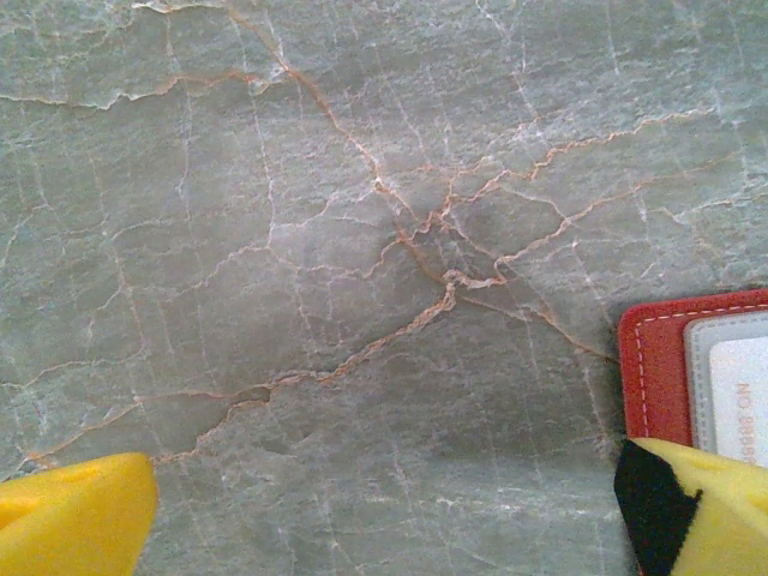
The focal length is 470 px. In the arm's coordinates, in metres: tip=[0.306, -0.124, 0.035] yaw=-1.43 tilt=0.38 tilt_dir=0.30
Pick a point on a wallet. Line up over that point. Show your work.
Wallet: at (654, 372)
Where the gripper would land: (391, 419)
Error right in the image: about 0.062 m
Error up in the image: about 0.014 m
Image right, in the arm's axes = (cos(yaw), sin(yaw)) = (cos(-1.43), sin(-1.43)) = (0.140, -0.990)
Image up, in the arm's axes = (-sin(yaw), cos(yaw)) = (0.990, 0.140)
Move = error right * image right + error up * image up = 0.062 * (0.140, -0.990) + 0.014 * (0.990, 0.140) = (0.023, -0.059) m
Target = tip + move = (0.306, -0.124) + (0.023, -0.059) = (0.329, -0.183) m
Length of the move = sqrt(0.023^2 + (-0.059)^2) = 0.063 m
Lined up before the move (within 0.02 m)? 0.063 >= 0.02, so no
